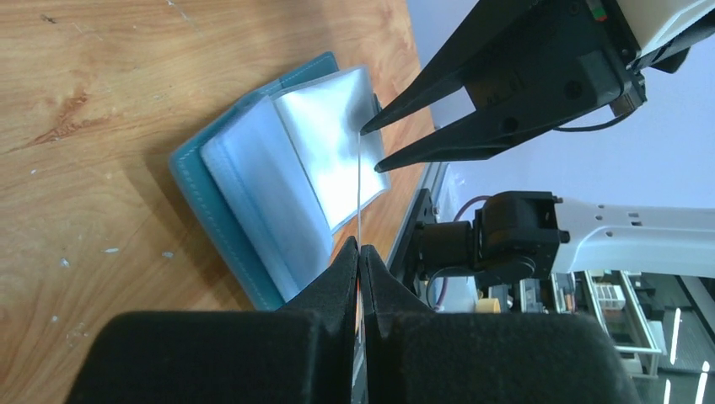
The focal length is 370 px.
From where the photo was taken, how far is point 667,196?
1.951 ft

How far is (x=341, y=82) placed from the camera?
0.705ft

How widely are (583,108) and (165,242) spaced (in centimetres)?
17.8

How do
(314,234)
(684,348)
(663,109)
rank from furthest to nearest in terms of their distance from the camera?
(684,348) → (663,109) → (314,234)

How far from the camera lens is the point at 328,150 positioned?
0.706 ft

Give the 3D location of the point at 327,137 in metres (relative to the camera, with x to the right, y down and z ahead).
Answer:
(-0.021, -0.040, 0.214)

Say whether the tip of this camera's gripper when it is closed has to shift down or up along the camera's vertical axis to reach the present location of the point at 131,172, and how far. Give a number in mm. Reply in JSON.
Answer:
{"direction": "up", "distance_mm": 31}

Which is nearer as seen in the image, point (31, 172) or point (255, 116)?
point (31, 172)

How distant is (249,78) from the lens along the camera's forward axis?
0.637 feet

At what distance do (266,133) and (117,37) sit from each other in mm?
65

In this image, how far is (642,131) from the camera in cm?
55.8

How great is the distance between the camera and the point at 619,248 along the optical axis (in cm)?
32.4

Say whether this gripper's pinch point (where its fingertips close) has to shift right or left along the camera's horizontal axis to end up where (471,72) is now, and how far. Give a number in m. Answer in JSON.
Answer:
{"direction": "right", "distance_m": 0.059}

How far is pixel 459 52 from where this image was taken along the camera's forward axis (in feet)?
0.59

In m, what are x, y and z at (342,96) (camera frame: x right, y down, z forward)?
(-0.013, -0.065, 0.217)

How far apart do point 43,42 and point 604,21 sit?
0.20 metres

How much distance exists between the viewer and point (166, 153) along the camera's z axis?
144mm

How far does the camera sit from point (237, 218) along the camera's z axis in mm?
150

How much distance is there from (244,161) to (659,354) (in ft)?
15.92

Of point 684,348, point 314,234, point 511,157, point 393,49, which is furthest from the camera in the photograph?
point 684,348

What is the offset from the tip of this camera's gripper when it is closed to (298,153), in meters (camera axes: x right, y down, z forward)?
(-0.035, -0.047, 0.051)

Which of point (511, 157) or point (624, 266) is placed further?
point (511, 157)

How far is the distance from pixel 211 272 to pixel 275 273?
0.03m

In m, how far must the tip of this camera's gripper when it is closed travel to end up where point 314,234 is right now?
0.06

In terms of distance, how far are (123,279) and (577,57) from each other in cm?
20.0

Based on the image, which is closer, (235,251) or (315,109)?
(235,251)

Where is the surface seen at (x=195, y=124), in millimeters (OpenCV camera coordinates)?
(-74, -36, 158)
